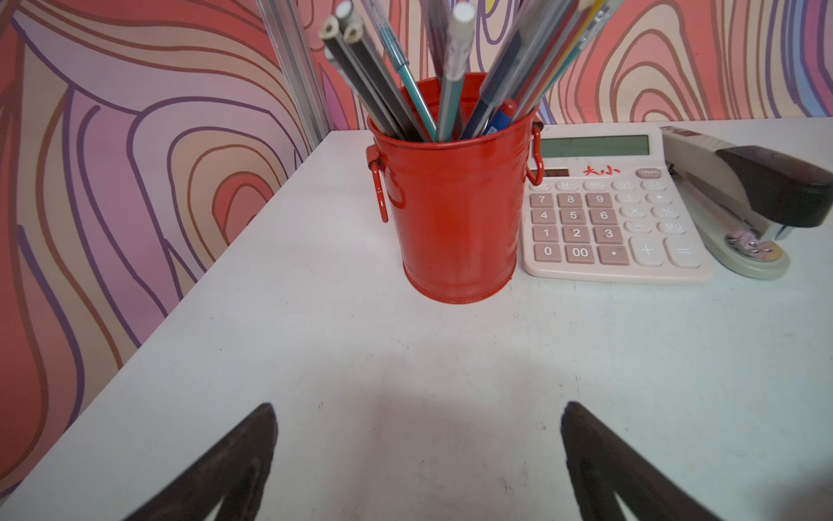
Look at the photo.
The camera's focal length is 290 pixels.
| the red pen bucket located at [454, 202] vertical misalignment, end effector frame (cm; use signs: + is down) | -4.2 |
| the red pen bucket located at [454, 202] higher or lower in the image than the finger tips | higher |
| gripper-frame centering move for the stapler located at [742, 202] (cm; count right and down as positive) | 21.7, -3.0 |
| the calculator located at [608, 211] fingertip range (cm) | 21.1 |
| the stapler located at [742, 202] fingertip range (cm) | 25.3 |
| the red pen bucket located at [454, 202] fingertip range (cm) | 9.9 |
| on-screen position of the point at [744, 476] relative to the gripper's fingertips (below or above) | below |
